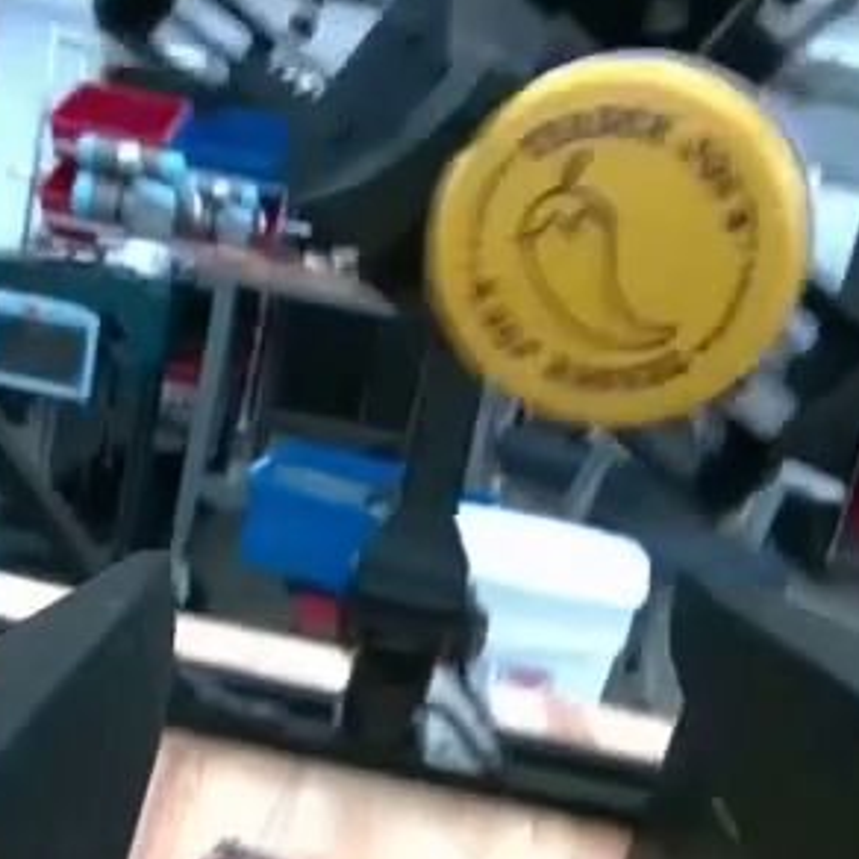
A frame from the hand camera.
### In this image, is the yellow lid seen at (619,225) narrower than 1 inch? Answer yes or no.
No.

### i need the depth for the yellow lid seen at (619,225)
122 millimeters.

